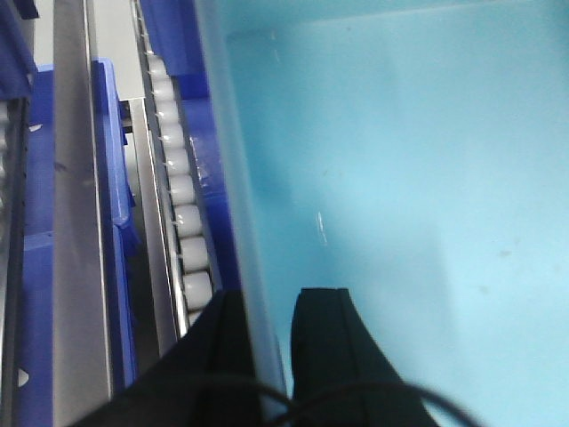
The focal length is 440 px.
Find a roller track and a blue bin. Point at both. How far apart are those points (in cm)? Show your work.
Roller track: pixel (172, 187), depth ≈ 41.8 cm
Blue bin: pixel (401, 178), depth ≈ 19.2 cm
Difference across the image ≈ 15.1 cm
Depth difference = 41.8 - 19.2 = 22.6 cm
Distance = √(difference across the image² + depth difference²) = √(15.1² + 22.6²) = 27.2 cm
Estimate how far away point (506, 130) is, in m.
0.20
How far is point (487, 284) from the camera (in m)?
0.18
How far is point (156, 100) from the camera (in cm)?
47.4
